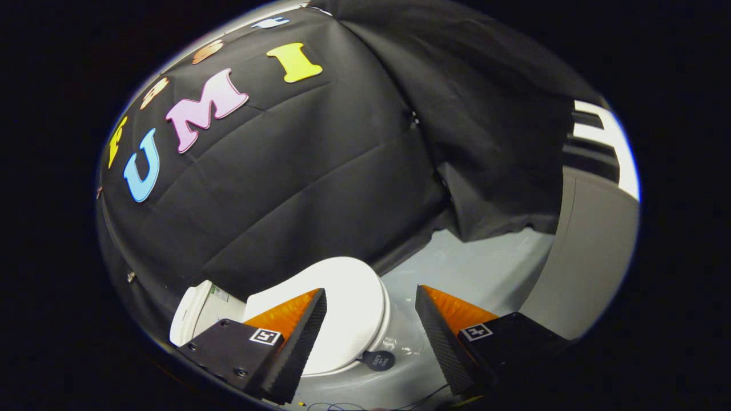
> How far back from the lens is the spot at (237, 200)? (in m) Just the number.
0.579
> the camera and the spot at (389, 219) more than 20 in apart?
Yes
